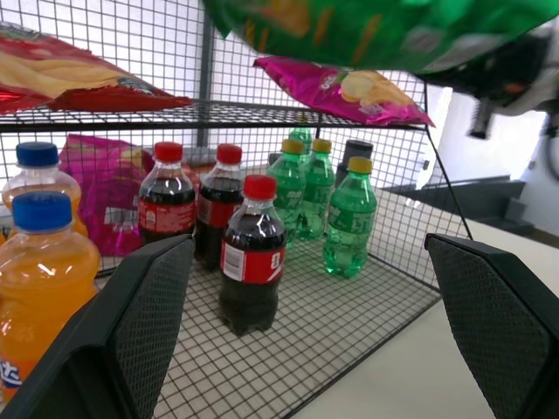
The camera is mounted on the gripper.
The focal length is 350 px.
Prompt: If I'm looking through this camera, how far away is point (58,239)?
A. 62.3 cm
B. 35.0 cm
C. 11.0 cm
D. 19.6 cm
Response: D.

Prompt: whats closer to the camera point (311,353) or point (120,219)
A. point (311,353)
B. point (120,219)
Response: A.

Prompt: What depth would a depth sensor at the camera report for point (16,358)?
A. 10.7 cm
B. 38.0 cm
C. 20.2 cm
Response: C.

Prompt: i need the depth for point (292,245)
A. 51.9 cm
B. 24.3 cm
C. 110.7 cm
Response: A.

